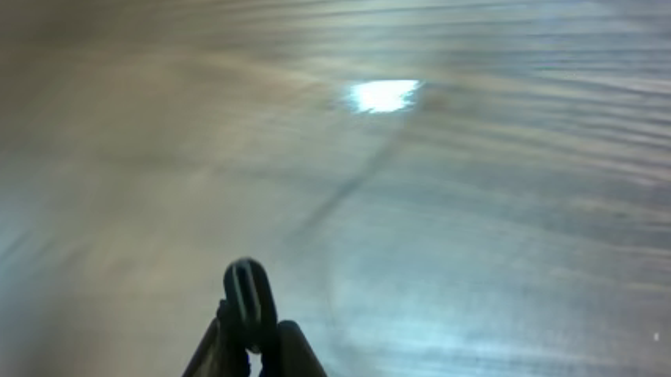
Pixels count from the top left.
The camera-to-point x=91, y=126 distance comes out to 36.5cm.
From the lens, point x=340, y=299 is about 35.7cm away.
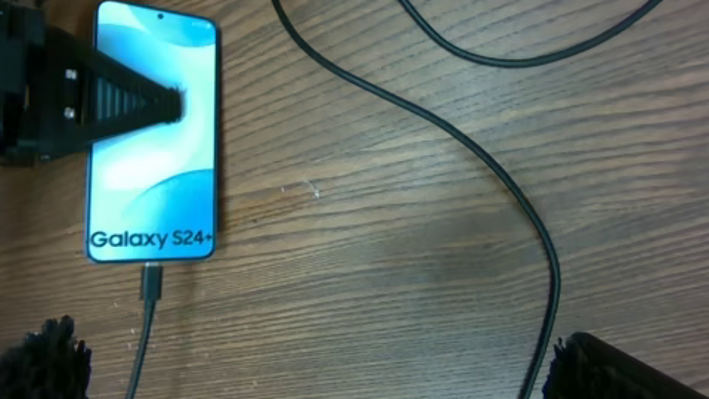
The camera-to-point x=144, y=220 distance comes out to 28.4cm.
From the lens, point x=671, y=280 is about 27.1cm away.
